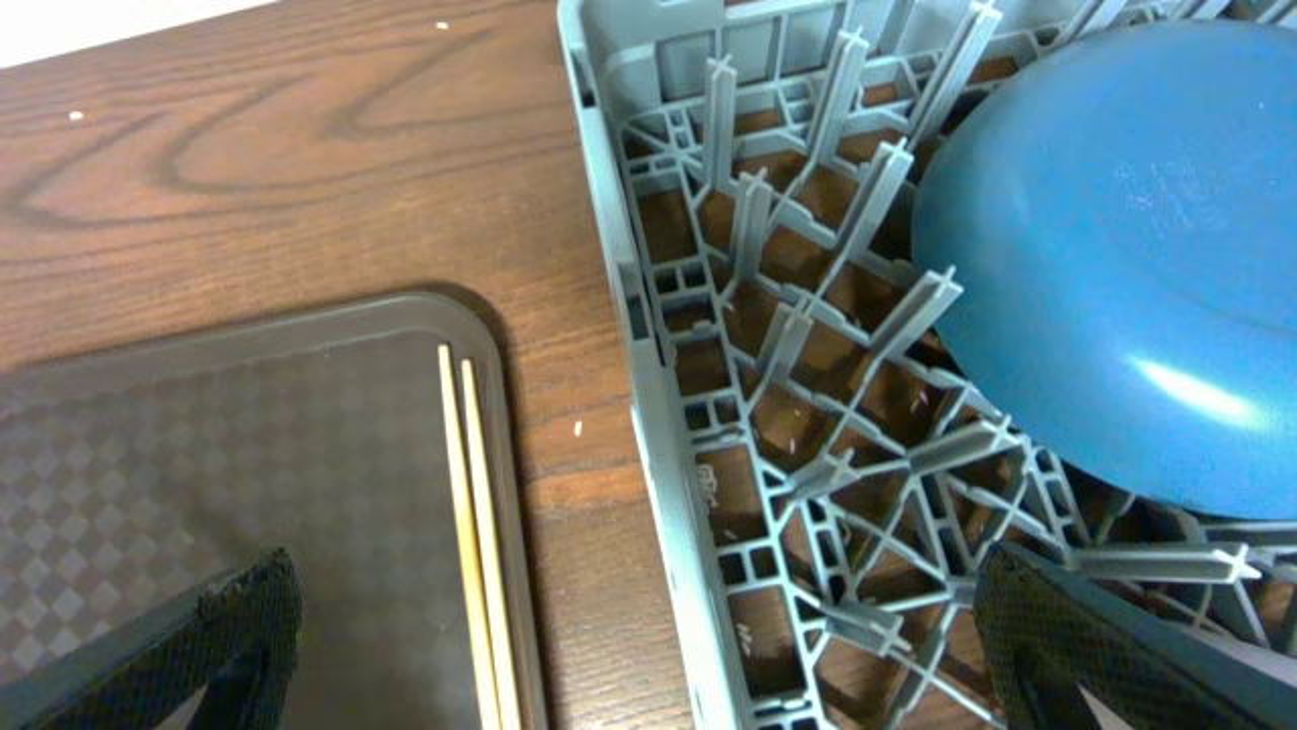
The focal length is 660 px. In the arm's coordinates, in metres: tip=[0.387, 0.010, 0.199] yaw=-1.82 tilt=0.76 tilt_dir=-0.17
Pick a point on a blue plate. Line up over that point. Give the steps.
Blue plate: at (1105, 205)
Where the gripper would land: (672, 594)
Gap right in the picture ≈ 0.147 m
Gap up in the picture ≈ 0.123 m
Picture right, in the arm's axes = (cos(yaw), sin(yaw)) = (cos(-1.82), sin(-1.82)) = (-0.247, -0.969)
Picture up, in the arm's axes = (-sin(yaw), cos(yaw)) = (0.969, -0.247)
Move = gap right * picture right + gap up * picture up = 0.147 * (-0.247, -0.969) + 0.123 * (0.969, -0.247) = (0.083, -0.173) m
New position = tip + move = (0.387, 0.010) + (0.083, -0.173) = (0.470, -0.163) m
Length of the move = sqrt(0.083^2 + (-0.173)^2) = 0.192 m
Lined up before moving (within 0.02 m)? 0.192 >= 0.02, so no
